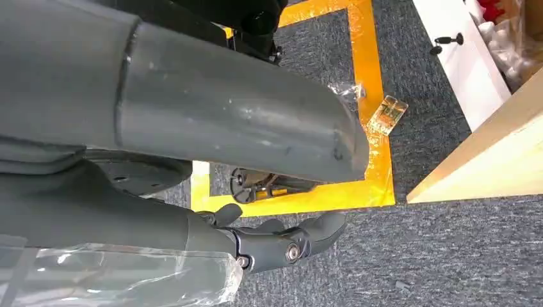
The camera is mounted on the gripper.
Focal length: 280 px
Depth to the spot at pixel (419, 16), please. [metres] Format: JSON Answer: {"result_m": 0.651}
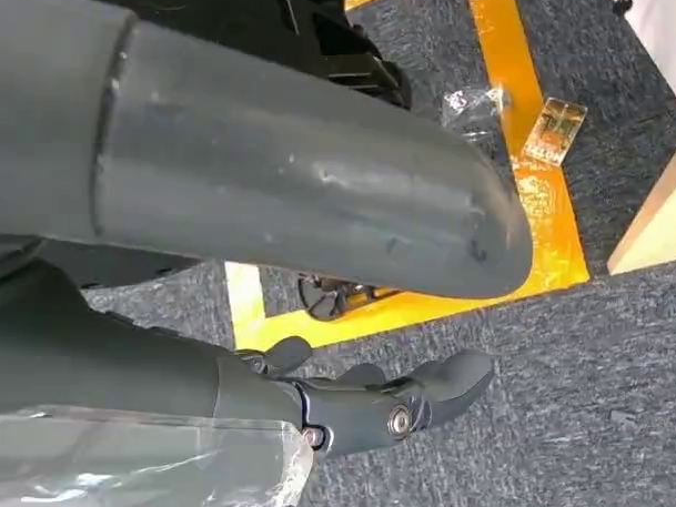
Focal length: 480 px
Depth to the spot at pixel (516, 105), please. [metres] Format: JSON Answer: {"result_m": 0.645}
